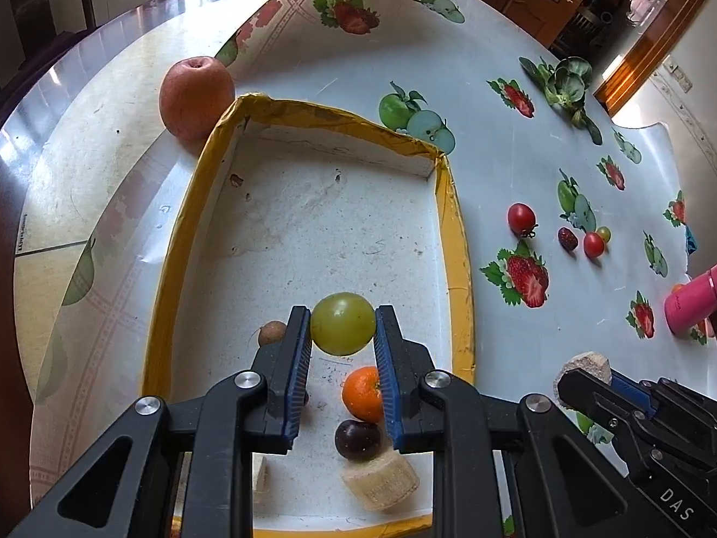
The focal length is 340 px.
Query: Between the green grape at (344, 318) and the large apple at (196, 92), which is further from where the shot was taken? Answer in a sentence.
Result: Between the large apple at (196, 92) and the green grape at (344, 318), the one lying at greater depth is the large apple.
Query: What's the minimum gripper opening that fits around the green grape at (344, 318)? Round it. Tell me briefly.
Result: The green grape at (344, 318) is approximately 2 centimeters in width.
Query: Measure how far the yellow-rimmed tray at (304, 203) and the large apple at (196, 92) are from each other. Round it. Answer in a sentence.
Result: The real-world distance between the yellow-rimmed tray at (304, 203) and the large apple at (196, 92) is approximately 12 centimeters.
